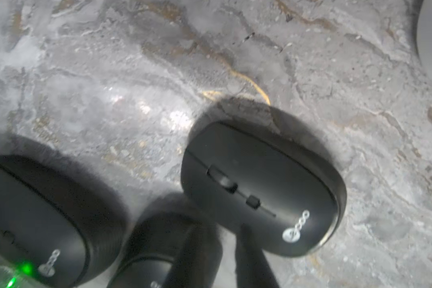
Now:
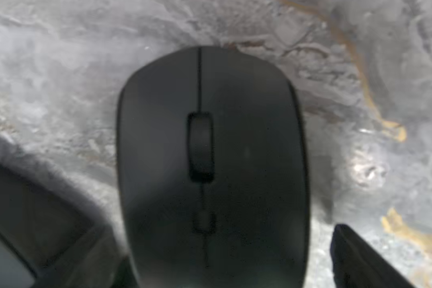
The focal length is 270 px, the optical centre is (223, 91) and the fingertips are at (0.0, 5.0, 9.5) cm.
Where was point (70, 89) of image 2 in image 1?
[102, 114]
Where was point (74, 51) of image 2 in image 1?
[108, 92]
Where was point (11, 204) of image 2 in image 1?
[58, 189]
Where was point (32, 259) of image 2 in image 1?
[78, 224]
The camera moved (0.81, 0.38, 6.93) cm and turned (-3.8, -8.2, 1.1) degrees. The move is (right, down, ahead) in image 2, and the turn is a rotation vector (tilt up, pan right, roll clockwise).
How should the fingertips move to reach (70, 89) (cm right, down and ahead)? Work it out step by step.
Same point in image 1: (102, 114)
Lens distortion: small
Without the rotation = (102, 114) rotated by (3.8, 8.2, -1.1) degrees = (146, 97)
Parallax in x = 146 - 70 = 76 px
Pixels from centre = 146 - 223 = -77 px
Depth = (focal length · move right - pixels from centre · move ahead) / parallax = (270 · 0.81 - (-77) · 6.93) / 76 = (218.7 - (-533.61)) / 76 = 752.31 / 76 = 9.9 cm
Right of the camera = (x - centre x) · depth / focal length = (70 - 223) · 9.9 / 270 = -5.6 cm
Down from the camera = (y - centre y) · depth / focal length = (89 - 91) · 9.9 / 270 = -0.1 cm
From the fingertips = (right, down, depth) - fingertips = (-5.6, -0.1, 9.9) - (0.0, 5.0, 9.5) = (-5.6, -5.1, 0.4) cm
Between the fingers? no
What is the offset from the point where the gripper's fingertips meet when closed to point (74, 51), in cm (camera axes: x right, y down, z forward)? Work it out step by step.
Same point in image 1: (108, 92)
Lens distortion: small
Without the rotation = (108, 92) rotated by (3.8, 8.2, -1.1) degrees = (151, 76)
Parallax in x = 151 - 74 = 77 px
Pixels from centre = 151 - 223 = -72 px
Depth = (focal length · move right - pixels from centre · move ahead) / parallax = (270 · 0.81 - (-72) · 6.93) / 77 = (218.7 - (-498.96)) / 77 = 717.66 / 77 = 9.3 cm
Right of the camera = (x - centre x) · depth / focal length = (74 - 223) · 9.3 / 270 = -5.1 cm
Down from the camera = (y - centre y) · depth / focal length = (51 - 91) · 9.3 / 270 = -1.4 cm
From the fingertips = (right, down, depth) - fingertips = (-5.1, -1.4, 9.3) - (0.0, 5.0, 9.5) = (-5.1, -6.4, -0.2) cm
Between the fingers? no
